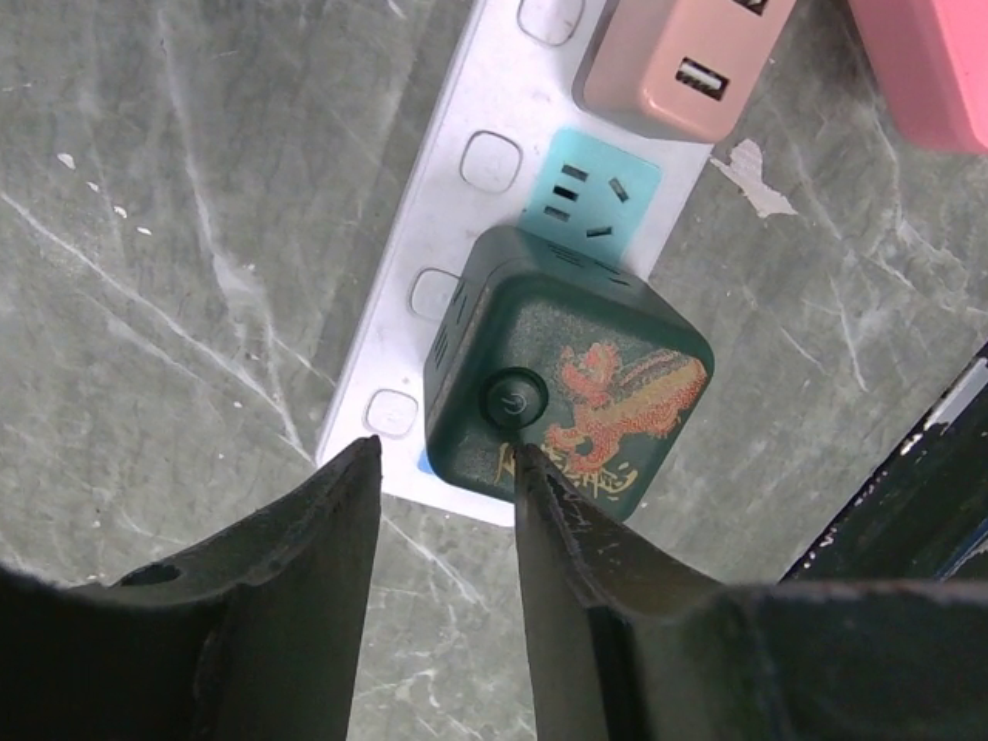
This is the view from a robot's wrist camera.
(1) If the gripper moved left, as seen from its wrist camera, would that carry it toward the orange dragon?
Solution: No
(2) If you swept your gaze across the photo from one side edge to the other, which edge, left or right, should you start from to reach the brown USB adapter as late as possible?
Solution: Left
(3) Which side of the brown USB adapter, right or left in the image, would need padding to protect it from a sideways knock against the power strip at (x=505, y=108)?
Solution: Left
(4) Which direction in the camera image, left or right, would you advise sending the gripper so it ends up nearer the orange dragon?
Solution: Right
